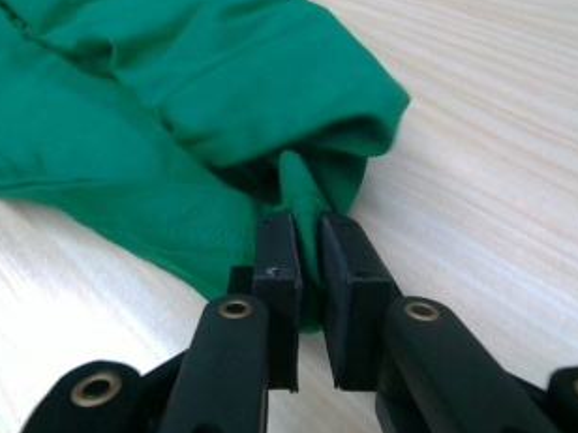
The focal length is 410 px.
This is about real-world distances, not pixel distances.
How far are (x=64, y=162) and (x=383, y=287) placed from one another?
161mm

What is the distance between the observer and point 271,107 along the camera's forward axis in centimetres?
16.3

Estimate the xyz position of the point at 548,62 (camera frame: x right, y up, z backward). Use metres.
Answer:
(0.115, 0.069, -0.187)

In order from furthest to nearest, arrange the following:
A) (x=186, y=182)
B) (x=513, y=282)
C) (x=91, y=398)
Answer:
1. (x=186, y=182)
2. (x=513, y=282)
3. (x=91, y=398)

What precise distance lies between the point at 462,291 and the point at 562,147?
0.075 meters

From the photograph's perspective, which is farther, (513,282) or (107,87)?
(107,87)

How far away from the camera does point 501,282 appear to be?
142 mm

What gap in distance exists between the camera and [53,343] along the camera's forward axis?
0.142 metres

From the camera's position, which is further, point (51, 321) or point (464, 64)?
point (464, 64)

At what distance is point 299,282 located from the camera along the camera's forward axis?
0.076 m

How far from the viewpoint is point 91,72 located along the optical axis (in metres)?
0.205

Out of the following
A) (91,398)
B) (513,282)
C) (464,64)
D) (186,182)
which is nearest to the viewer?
(91,398)

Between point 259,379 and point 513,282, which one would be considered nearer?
point 259,379

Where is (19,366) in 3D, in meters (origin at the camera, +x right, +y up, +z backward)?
(-0.096, -0.053, -0.139)

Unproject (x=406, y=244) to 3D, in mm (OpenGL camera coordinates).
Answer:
(42, -10, -151)

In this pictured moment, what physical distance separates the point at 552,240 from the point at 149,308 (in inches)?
5.72

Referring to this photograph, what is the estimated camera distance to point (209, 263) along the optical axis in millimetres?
135

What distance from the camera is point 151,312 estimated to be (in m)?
0.145

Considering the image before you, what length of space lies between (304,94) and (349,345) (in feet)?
0.371

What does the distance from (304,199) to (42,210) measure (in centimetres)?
11.9

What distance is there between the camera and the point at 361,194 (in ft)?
0.532

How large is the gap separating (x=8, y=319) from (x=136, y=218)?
0.062 m

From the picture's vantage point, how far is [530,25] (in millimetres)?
200
